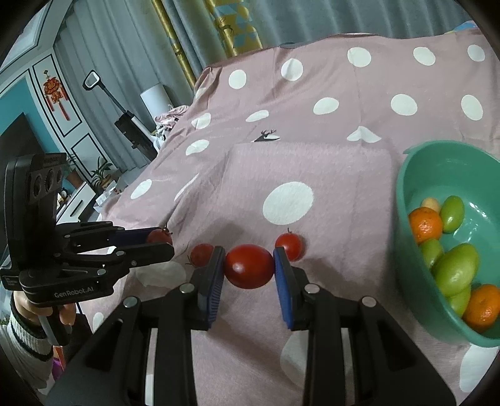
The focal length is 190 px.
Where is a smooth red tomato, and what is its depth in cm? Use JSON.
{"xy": [249, 267], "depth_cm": 10.3}
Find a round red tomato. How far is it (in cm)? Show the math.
Position in the image: (200, 255)
Edge pixels: (194, 266), (206, 243)
Span in pixels = √((206 - 194)² + (266 - 243)²) = 26 px
Real span ≈ 3.0 cm
Distance = focal length × real span / span in pixels = 190 × 3.0 / 26 = 21.9 cm
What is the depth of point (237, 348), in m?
0.118
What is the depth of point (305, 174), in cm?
25.9
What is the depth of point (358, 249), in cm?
14.6
